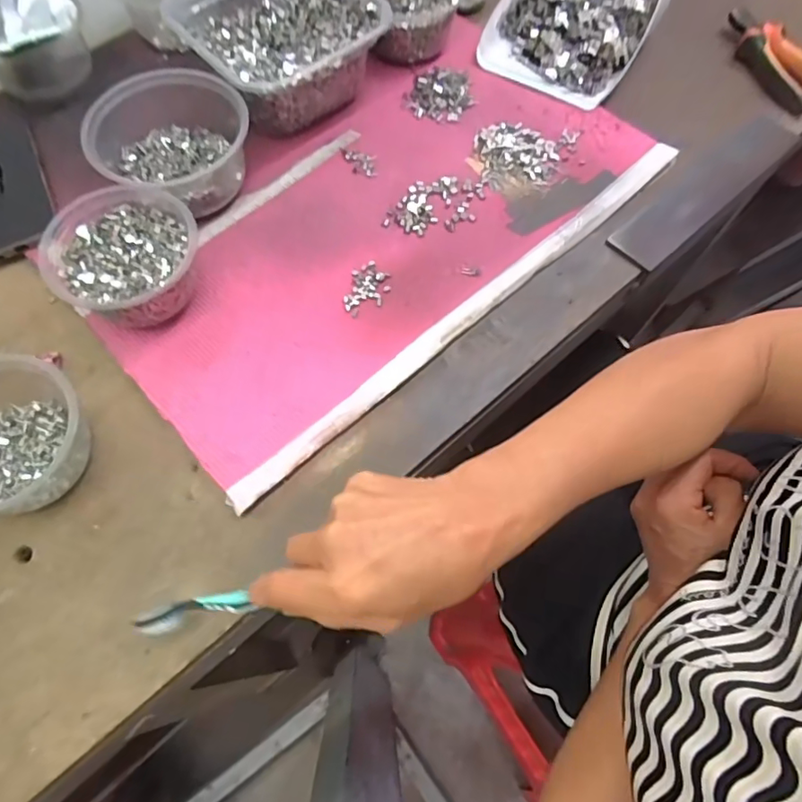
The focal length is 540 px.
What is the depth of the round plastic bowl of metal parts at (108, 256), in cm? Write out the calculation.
Endpoints: (37, 254), (196, 254)
True span: about 13.0 cm
Span in the image = 196 - 37 = 159 px
Depth = focal length * true span / span in the image = 540 * 13.0 / 159 = 44.2 cm
